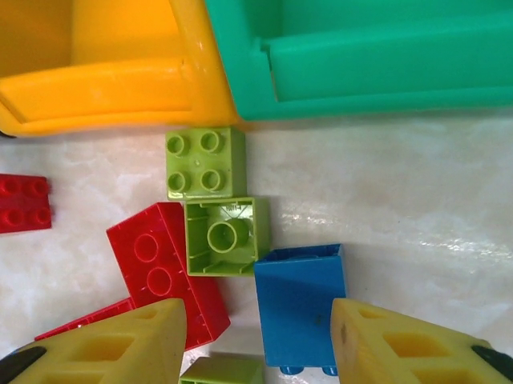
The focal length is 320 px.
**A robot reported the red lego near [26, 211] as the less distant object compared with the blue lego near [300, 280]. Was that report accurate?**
no

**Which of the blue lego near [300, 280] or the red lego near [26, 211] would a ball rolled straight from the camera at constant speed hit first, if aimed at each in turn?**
the blue lego

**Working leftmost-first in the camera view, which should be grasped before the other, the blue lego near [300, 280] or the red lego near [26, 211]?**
the red lego

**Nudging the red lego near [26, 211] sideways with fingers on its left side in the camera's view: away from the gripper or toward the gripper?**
toward the gripper

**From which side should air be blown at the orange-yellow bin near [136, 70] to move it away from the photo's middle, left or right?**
right

